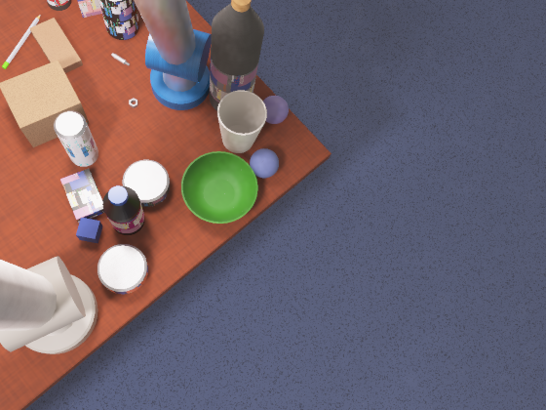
distance from camera to the ball at pixel x=276, y=109: 108 cm.
nearer of point x=28, y=30 and the can at pixel x=123, y=268: The can at pixel x=123, y=268.
estimated depth of point x=524, y=270: 202 cm.
which farther point x=237, y=184 vs point x=305, y=71: Point x=305, y=71.
depth to point x=230, y=327: 183 cm.
point x=73, y=202 z distance from camera: 101 cm.
point x=214, y=104 camera distance: 111 cm.
